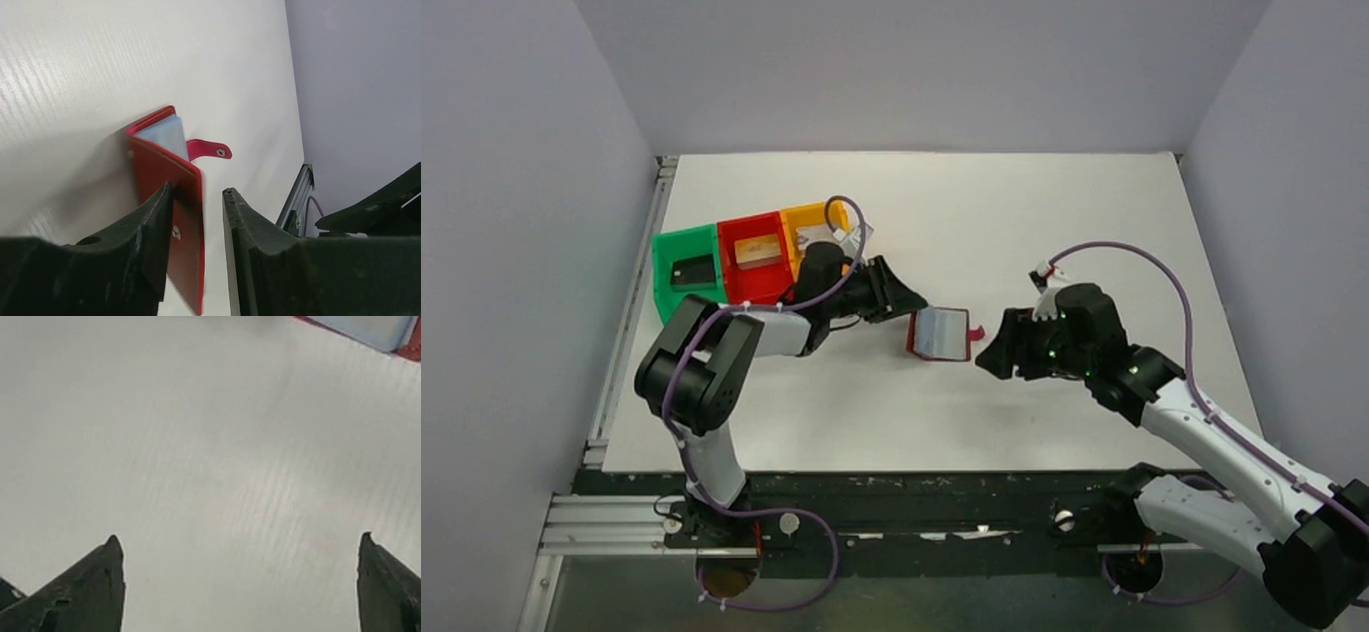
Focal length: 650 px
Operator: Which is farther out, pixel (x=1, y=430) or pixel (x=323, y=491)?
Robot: pixel (x=1, y=430)
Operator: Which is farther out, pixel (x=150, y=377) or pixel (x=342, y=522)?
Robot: pixel (x=150, y=377)
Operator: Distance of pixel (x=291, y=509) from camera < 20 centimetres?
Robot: no
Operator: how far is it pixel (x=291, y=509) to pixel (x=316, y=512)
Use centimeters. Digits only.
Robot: 1.2
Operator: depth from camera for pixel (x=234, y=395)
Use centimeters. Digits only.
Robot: 29.7
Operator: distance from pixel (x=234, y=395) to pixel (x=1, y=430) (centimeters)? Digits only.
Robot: 15.9
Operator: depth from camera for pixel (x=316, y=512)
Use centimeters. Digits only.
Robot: 27.7
